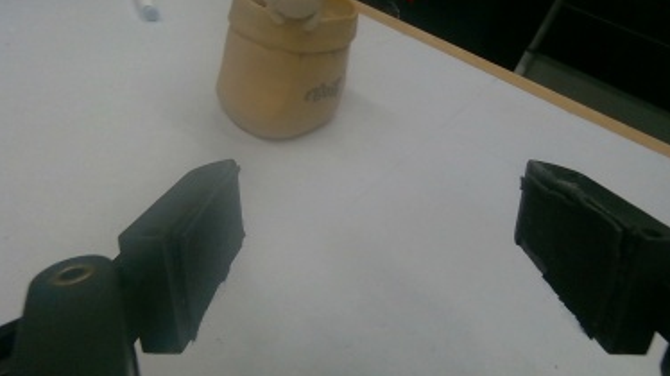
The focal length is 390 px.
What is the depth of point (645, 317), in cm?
6.8
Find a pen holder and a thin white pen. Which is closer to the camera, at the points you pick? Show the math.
Pen holder: at (282, 77), depth: about 21.4 cm
Thin white pen: at (149, 13), depth: about 33.9 cm
Depths: 21.4 < 33.9
Closer to the camera: pen holder
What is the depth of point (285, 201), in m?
0.212
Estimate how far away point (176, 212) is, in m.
0.072
